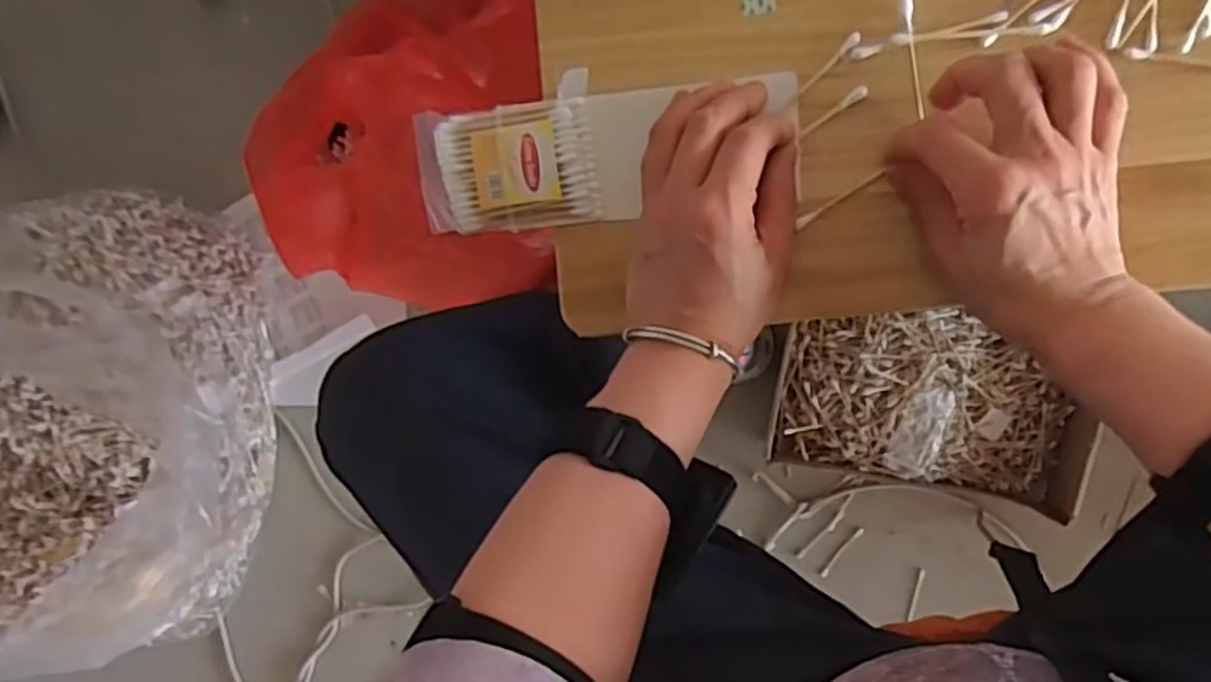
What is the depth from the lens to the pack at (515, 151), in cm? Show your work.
Edge pixels: (415, 146), (588, 146)
True span parallel to the image plane ≈ 9.1 cm
Span in the image = 588 − 415 = 173 px
Focal length ≈ 820 px
Distance = focal length × true span ÷ span in the image = 820 × 9.1 ÷ 173 = 43.1 cm
